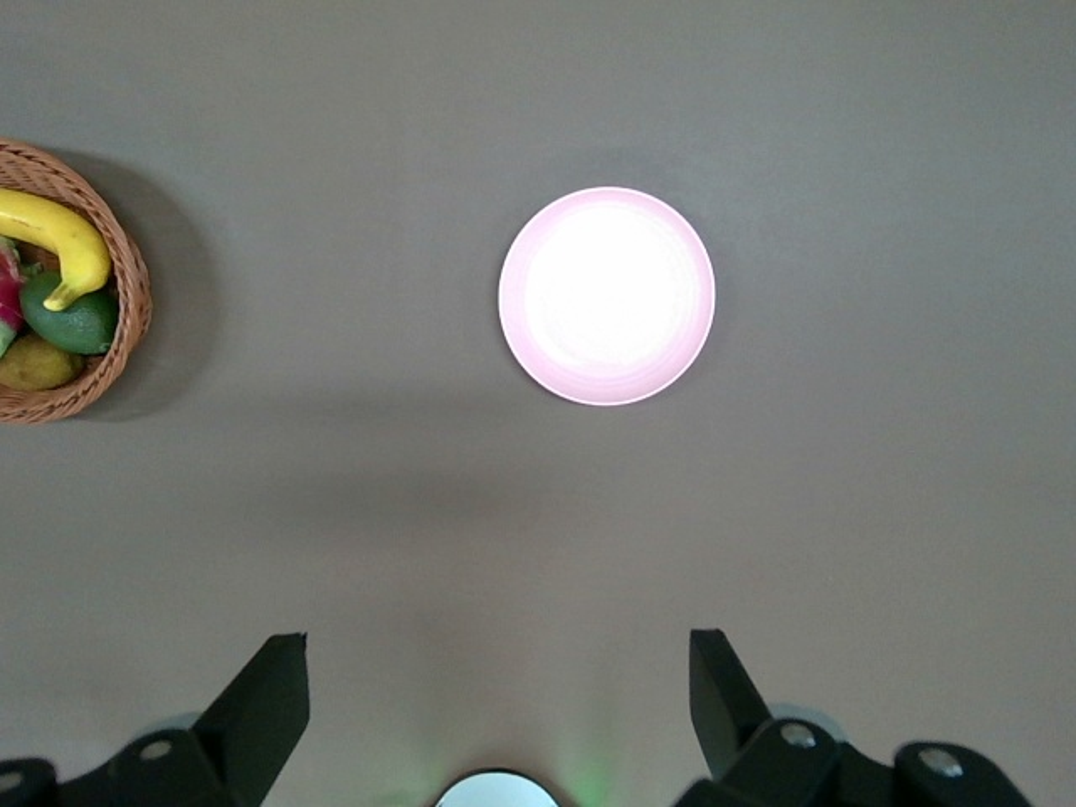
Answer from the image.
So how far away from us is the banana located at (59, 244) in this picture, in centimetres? 55.4 centimetres
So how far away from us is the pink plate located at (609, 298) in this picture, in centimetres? 61.0 centimetres
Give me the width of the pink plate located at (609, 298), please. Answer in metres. 0.199 metres
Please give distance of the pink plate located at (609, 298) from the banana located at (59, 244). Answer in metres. 0.483 metres
